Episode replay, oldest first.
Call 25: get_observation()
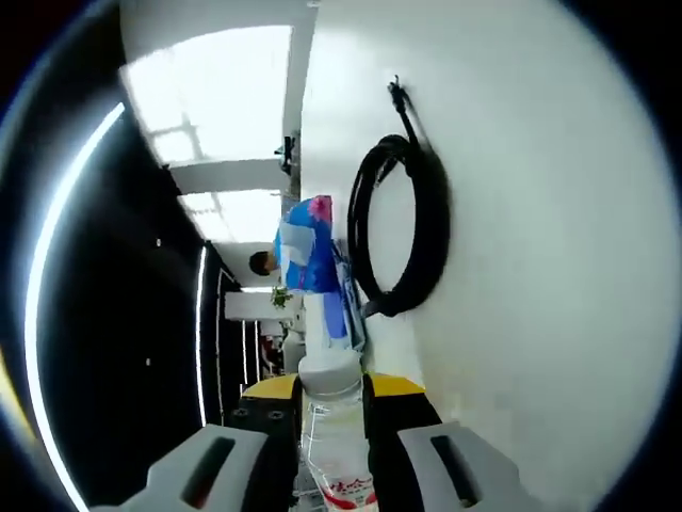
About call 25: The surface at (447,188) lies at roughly 104 mm from the camera.
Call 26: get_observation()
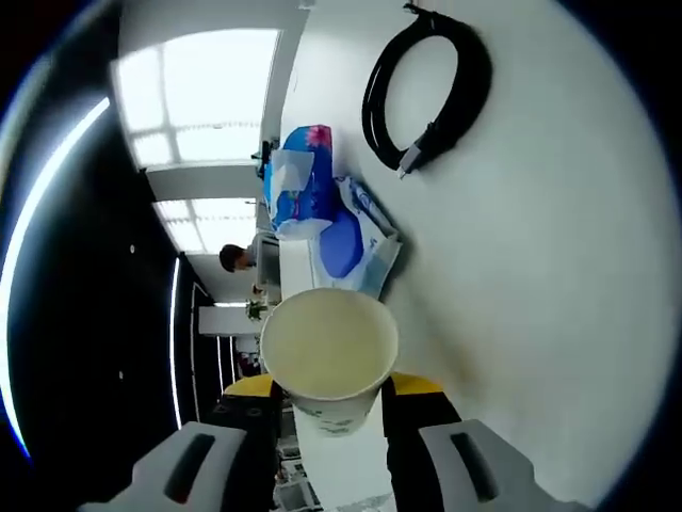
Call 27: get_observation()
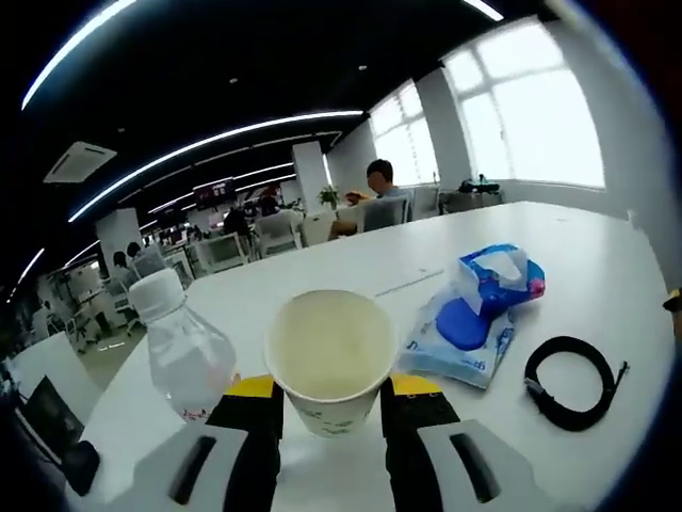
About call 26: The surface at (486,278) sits 91 mm from the camera.
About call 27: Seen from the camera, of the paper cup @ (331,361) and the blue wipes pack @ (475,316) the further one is the blue wipes pack.
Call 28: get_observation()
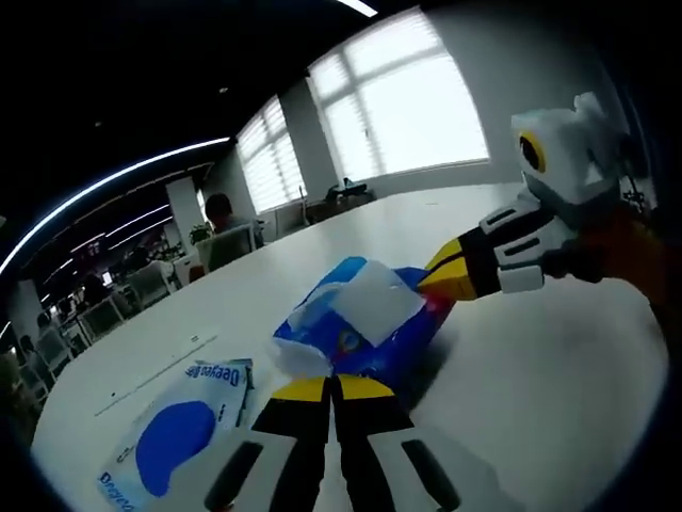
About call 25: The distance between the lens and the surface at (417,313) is 137 mm.
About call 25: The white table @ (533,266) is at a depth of 58 mm.
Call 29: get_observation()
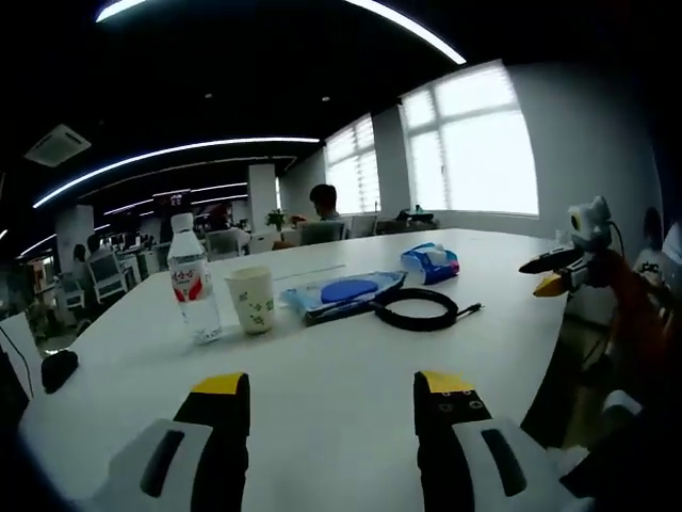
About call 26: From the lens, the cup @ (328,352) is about 97 mm away.
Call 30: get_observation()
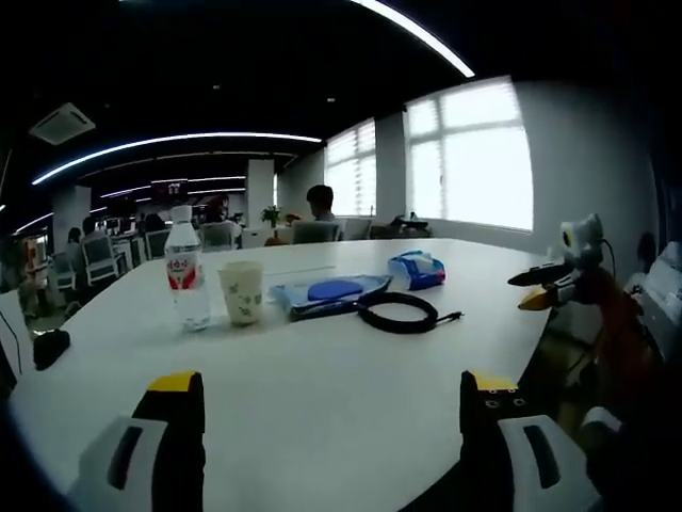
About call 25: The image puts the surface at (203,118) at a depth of 1798 mm.
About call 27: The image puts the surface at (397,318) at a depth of 335 mm.
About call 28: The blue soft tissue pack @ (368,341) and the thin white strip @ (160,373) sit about 324 mm from each other.
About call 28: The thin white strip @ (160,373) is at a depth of 228 mm.
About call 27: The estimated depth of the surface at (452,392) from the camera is 181 mm.
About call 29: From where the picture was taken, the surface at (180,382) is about 176 mm away.
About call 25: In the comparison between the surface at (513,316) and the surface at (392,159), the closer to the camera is the surface at (513,316).
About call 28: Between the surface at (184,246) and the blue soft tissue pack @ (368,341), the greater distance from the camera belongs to the surface at (184,246).
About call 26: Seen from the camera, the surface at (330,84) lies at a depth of 337 mm.
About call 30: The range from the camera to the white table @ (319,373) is 212 mm.
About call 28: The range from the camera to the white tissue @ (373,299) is 142 mm.
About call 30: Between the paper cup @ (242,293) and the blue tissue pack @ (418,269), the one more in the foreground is the paper cup.
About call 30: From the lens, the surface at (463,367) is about 206 mm away.
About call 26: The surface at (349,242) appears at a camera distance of 218 mm.
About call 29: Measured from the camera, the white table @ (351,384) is 191 mm away.
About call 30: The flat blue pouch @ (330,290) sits 411 mm from the camera.
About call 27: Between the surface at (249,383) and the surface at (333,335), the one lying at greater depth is the surface at (333,335).
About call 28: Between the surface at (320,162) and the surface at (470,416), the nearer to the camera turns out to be the surface at (470,416).
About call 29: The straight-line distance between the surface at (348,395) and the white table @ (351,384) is 15 mm.
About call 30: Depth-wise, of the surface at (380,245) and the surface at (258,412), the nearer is the surface at (258,412).
